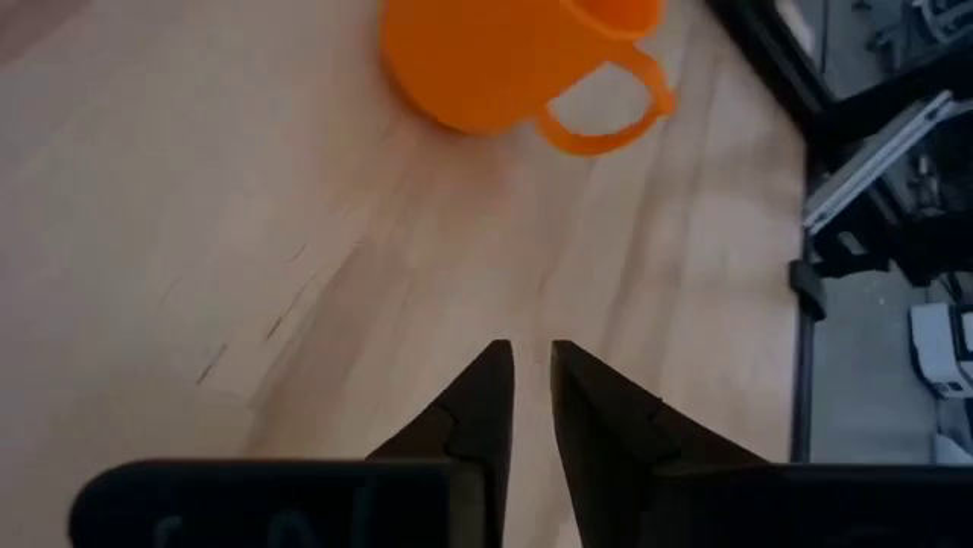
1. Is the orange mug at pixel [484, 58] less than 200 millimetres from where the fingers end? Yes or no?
Yes
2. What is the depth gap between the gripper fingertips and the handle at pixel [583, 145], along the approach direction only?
About 15.3 centimetres
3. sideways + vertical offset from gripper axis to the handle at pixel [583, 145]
3.5 centimetres right and 3.5 centimetres up
